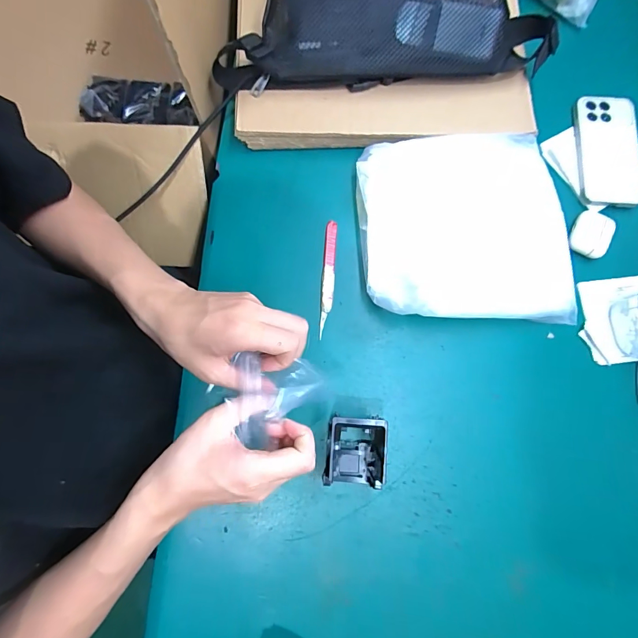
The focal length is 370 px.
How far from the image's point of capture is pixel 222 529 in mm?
410

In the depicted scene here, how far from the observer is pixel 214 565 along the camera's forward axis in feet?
1.33

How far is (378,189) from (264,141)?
15.7cm

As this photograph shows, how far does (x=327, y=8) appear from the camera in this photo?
0.42 m

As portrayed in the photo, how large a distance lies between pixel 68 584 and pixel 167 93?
0.57m

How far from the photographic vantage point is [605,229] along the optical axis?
0.47m

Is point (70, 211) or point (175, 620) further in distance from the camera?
point (175, 620)

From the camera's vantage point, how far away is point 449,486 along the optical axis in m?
0.42

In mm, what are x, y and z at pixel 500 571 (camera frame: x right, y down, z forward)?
(198, 275, 408)

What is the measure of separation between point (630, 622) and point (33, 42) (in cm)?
129.3

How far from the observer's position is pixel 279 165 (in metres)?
0.49

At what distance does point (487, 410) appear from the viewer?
1.458ft

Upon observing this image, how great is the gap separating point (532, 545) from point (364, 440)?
0.704ft

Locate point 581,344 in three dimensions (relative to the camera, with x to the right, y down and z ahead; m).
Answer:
(0.319, 0.031, 0.455)

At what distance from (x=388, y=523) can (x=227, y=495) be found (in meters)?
0.22

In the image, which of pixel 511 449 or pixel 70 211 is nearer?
pixel 70 211

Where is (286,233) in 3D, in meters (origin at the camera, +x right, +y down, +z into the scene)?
(-0.041, -0.110, 0.484)

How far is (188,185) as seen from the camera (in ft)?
1.73

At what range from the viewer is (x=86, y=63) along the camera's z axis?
782 mm

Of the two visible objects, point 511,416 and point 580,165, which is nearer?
point 511,416

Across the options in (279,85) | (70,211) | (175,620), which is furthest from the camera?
(279,85)

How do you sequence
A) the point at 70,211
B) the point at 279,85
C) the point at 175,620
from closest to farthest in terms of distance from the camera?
the point at 70,211 < the point at 175,620 < the point at 279,85

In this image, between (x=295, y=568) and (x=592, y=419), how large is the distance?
1.258 ft
